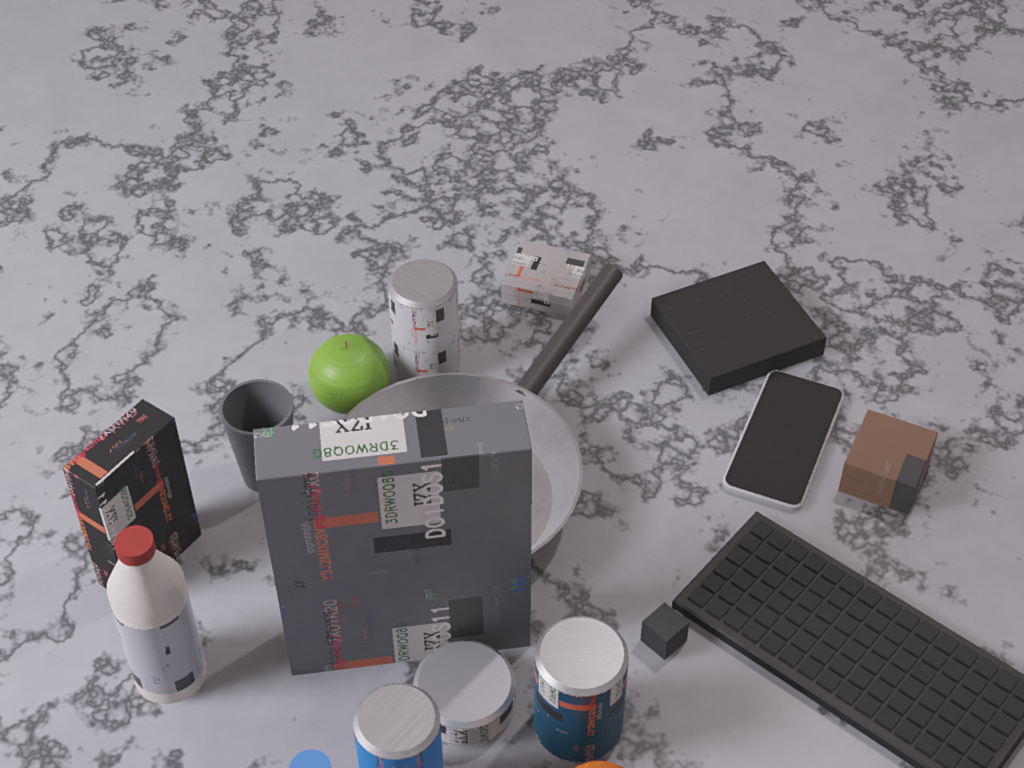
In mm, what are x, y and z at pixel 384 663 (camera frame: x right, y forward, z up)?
(-109, 1446, -240)

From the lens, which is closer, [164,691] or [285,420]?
[164,691]

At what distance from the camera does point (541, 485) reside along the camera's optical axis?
1574 mm

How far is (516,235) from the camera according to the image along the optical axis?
5.940 ft

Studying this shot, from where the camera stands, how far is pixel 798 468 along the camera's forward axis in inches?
62.27

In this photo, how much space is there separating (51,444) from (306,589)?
397 millimetres

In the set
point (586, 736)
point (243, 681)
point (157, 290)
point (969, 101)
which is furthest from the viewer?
point (969, 101)

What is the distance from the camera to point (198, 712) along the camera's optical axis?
1.416 m

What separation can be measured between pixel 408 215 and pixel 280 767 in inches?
26.61

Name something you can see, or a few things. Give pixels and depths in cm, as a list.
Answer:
- bottle (155, 619): 133.2 cm

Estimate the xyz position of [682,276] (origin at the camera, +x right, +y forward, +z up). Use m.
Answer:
(0.179, 1.767, 0.113)

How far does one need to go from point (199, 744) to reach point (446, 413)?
1.191 ft

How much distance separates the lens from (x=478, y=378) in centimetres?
161.2

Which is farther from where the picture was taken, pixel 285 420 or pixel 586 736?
pixel 285 420

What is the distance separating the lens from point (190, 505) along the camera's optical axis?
1503 millimetres

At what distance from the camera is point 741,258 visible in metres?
1.785

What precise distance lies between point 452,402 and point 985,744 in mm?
577

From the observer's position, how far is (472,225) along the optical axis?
1821 mm
